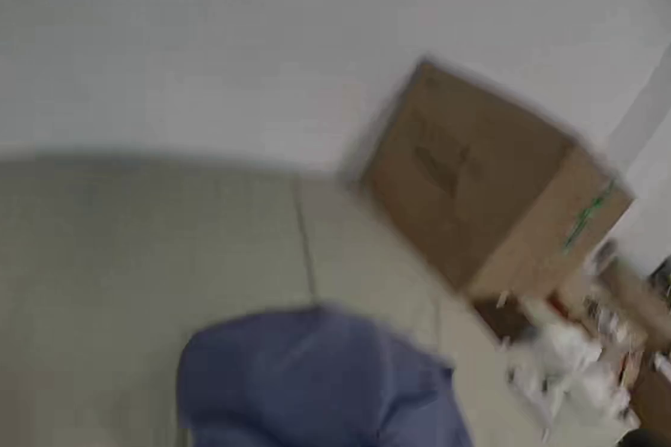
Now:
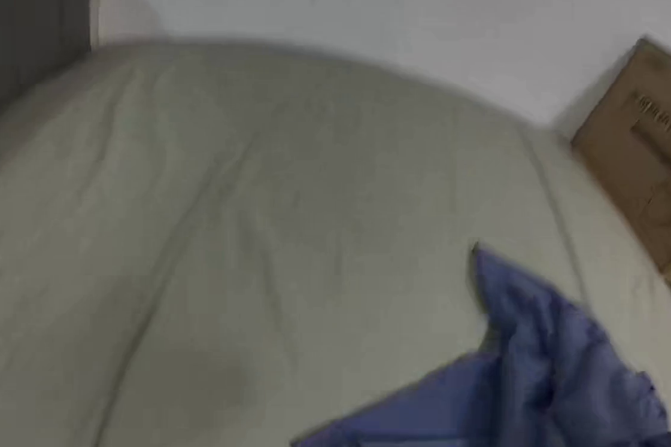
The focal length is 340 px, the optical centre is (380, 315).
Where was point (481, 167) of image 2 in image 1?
[188, 277]
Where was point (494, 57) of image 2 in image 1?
[260, 116]
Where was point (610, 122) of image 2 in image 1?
[395, 149]
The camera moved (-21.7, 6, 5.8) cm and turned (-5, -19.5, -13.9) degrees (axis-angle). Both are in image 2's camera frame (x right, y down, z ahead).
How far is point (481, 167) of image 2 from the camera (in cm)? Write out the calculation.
In image 1: (188, 277)
Lens distortion: too large to triangulate
Estimated depth ≈ 40.6 cm
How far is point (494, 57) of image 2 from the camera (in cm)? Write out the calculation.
In image 1: (260, 116)
Lens distortion: too large to triangulate
Estimated depth ≈ 71.1 cm
